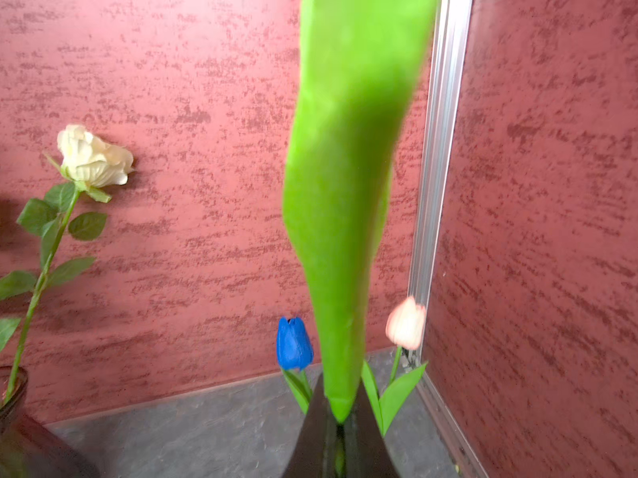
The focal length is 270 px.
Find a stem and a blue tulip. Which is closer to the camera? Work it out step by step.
Stem: pixel (66, 218), depth ≈ 30.9 cm
Blue tulip: pixel (292, 344), depth ≈ 23.6 cm
Compare the depths: 23.6 < 30.9
Answer: blue tulip
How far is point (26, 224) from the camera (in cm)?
28.2
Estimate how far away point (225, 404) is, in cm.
49.4
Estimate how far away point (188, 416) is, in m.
0.48
